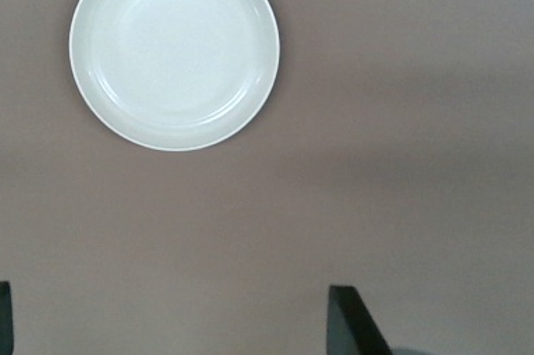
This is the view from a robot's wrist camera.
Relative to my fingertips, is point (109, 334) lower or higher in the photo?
Lower.
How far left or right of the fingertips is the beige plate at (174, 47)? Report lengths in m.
0.02 m to the left.
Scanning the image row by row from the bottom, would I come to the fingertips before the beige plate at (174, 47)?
Yes.
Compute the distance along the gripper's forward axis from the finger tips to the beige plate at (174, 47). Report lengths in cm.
37 cm.
